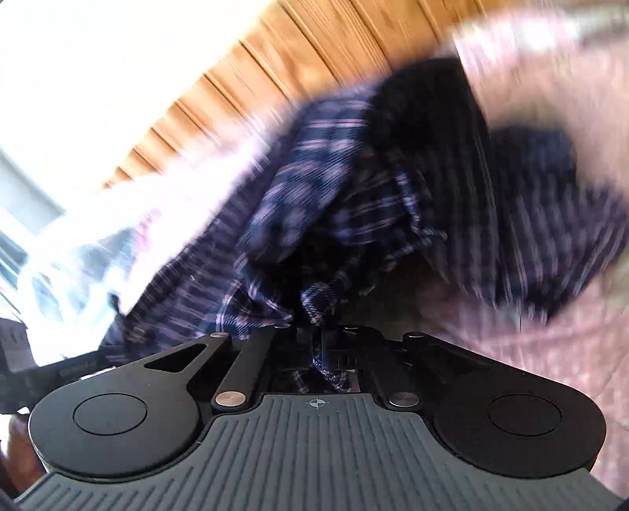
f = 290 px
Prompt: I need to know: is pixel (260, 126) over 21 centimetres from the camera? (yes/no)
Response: yes

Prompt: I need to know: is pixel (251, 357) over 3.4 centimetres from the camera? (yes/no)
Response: yes

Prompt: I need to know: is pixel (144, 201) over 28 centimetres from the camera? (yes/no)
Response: yes

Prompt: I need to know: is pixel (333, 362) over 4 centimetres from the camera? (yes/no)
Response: yes

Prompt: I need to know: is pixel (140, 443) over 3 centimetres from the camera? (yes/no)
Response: yes

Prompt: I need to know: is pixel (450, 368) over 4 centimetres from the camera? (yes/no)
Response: yes

